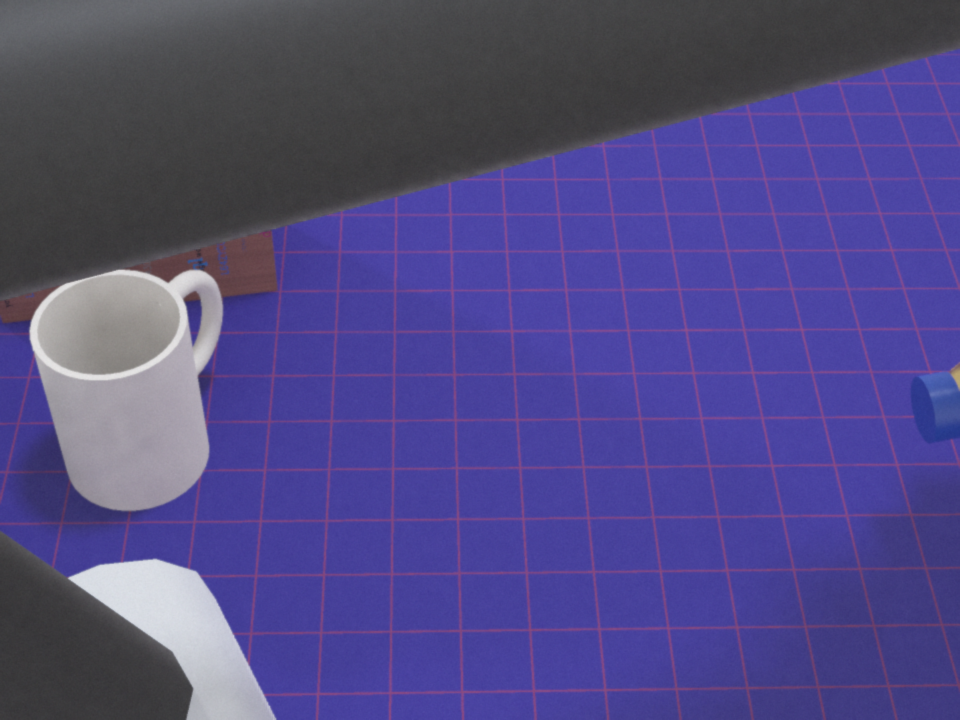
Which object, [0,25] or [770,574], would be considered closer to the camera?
[0,25]

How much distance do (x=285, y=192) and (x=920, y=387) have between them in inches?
16.49

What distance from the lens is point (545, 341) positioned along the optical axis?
80.3cm

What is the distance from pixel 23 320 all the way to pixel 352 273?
17.6 centimetres

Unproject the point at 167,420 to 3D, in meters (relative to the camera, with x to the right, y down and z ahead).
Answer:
(-0.142, 0.027, 0.688)

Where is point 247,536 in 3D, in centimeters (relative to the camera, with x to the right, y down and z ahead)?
(-10.9, 8.3, 71.1)

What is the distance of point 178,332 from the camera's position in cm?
67.4

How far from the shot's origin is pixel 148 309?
71.2 centimetres

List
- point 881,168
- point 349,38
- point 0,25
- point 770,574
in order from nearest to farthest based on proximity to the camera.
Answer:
point 0,25 < point 349,38 < point 770,574 < point 881,168

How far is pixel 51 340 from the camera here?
0.695 metres

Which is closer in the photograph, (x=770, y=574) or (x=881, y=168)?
(x=770, y=574)

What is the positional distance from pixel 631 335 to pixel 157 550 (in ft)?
0.892

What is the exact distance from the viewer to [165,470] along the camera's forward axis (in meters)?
0.709

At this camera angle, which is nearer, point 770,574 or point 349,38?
point 349,38

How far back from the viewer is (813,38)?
1.208 feet

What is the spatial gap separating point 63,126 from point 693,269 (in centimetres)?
58.9

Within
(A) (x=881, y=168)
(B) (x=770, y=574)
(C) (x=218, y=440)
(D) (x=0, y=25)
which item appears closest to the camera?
(D) (x=0, y=25)

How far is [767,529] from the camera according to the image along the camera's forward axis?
72.1 centimetres

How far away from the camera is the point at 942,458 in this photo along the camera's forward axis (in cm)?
75.4

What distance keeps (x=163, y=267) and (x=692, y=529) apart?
306 millimetres

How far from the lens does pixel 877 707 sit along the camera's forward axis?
65.7 centimetres

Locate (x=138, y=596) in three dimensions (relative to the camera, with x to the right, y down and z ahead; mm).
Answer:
(-114, 79, 505)

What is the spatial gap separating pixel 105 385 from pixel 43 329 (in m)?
0.051
